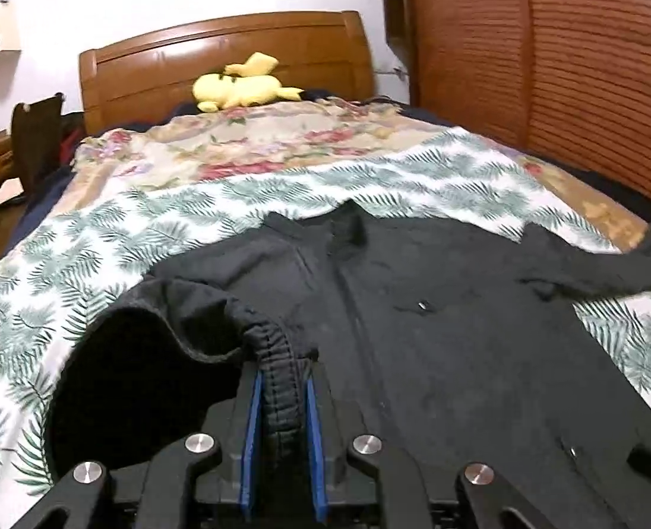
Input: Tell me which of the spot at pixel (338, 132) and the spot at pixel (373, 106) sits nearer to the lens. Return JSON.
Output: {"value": "spot at pixel (338, 132)"}
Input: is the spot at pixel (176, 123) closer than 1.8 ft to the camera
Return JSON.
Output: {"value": false}
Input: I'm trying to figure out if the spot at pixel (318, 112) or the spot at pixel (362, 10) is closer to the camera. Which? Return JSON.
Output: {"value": "spot at pixel (318, 112)"}
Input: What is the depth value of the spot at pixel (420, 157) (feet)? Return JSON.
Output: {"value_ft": 2.8}
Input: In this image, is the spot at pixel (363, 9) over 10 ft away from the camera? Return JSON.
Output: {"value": false}
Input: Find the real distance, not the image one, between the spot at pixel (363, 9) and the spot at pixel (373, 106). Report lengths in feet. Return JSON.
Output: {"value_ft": 2.1}
